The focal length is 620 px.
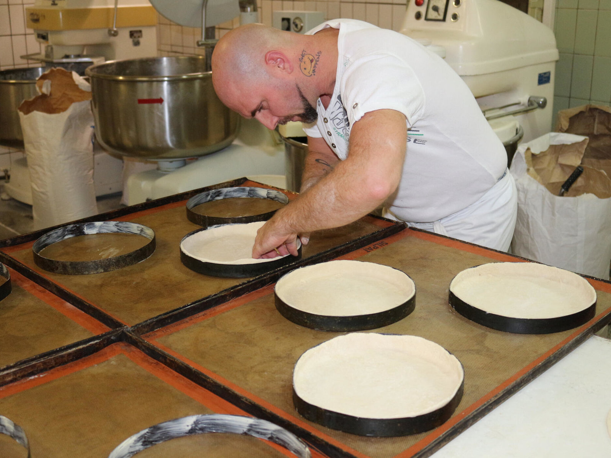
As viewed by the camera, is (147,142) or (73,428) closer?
(73,428)

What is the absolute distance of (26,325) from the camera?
3.90ft

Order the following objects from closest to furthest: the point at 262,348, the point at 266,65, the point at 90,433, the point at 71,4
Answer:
the point at 90,433, the point at 262,348, the point at 266,65, the point at 71,4

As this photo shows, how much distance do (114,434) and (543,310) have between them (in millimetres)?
812

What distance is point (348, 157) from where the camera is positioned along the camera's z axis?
123 cm

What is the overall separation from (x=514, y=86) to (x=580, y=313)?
160cm

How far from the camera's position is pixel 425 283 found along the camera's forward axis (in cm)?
134

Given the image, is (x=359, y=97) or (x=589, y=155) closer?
(x=359, y=97)

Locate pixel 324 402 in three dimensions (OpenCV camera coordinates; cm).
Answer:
(3, 26, 93)

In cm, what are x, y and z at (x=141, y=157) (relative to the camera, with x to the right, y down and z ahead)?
(-70, -31, 262)

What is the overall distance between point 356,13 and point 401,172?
7.52ft

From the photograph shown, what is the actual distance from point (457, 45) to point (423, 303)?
50.2 inches

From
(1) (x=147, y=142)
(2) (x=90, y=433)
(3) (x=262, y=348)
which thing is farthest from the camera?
(1) (x=147, y=142)

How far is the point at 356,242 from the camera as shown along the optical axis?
1517mm

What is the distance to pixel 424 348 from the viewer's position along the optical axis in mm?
1051

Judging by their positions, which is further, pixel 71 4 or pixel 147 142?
pixel 71 4

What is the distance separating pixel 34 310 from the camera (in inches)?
49.3

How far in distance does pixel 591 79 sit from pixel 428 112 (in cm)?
174

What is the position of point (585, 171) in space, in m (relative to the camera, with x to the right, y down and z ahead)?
(1.14, -0.23, 2.53)

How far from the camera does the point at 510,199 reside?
1.87 meters

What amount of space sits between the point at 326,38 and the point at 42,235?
0.89m

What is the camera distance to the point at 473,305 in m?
1.19

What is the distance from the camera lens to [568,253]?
2355 mm
